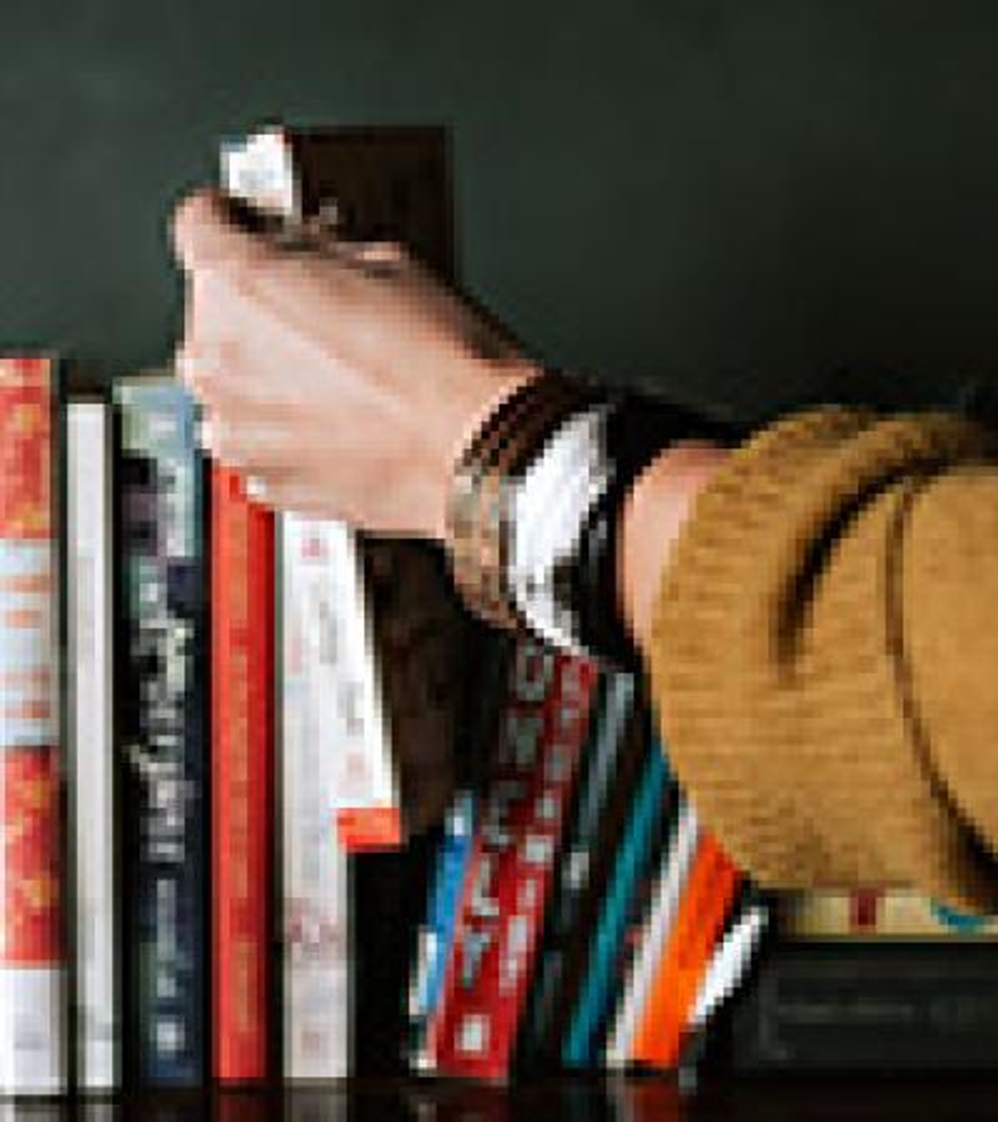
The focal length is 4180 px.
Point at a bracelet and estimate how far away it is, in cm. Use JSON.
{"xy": [557, 509], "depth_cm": 99.1}
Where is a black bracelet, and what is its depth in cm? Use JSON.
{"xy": [605, 517], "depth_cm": 98.4}
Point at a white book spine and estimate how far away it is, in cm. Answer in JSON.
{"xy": [93, 741], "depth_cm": 130.3}
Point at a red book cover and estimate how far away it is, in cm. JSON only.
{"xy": [243, 774], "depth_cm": 130.6}
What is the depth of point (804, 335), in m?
1.426
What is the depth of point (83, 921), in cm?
130.2
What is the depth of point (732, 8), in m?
1.418
